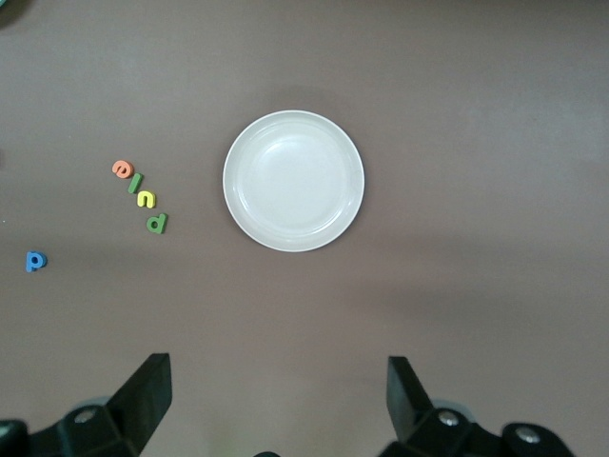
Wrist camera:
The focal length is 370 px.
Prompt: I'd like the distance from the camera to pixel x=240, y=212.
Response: Around 53.7 centimeters.

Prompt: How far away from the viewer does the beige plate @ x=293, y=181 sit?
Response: The depth is 53.6 centimeters.

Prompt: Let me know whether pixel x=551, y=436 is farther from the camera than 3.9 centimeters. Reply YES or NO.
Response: YES

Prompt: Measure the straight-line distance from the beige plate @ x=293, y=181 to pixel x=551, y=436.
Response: About 46.5 centimeters.

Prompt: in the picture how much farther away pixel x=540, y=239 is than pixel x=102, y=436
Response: 45.1 centimeters more distance.

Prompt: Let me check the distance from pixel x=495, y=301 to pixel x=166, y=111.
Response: Roughly 57.0 centimeters.

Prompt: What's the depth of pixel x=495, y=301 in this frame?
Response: The camera is 57.1 centimeters from pixel x=495, y=301.

